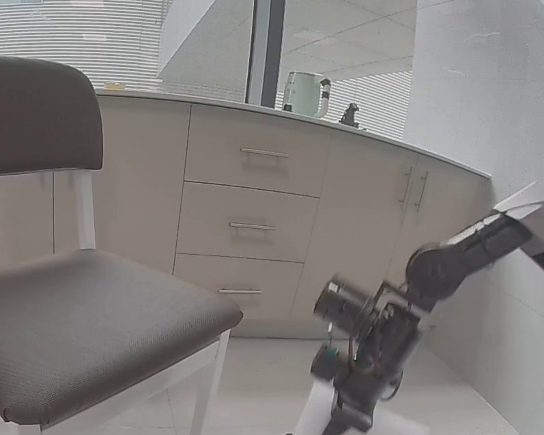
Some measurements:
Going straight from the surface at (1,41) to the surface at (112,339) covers 150.6 cm.
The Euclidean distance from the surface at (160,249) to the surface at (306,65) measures 109.2 cm.
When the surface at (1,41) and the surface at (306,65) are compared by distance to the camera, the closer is the surface at (1,41).
